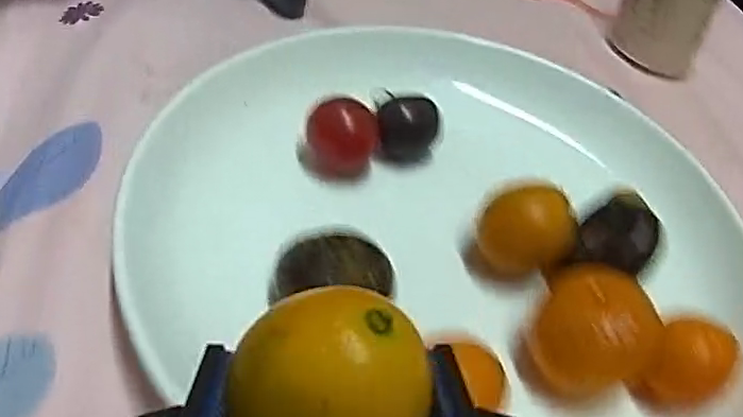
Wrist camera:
width of the red tomato at (339, 127)? (in metres) Digits only. Answer: 0.030
Do you think the small yellow fruit at (327, 391) or the orange at (593, 333) is closer to the camera? Answer: small yellow fruit
What's the 3D distance the dark fruit at (410, 122) to the orange at (593, 333)? (in metres) Digits only. Answer: 0.121
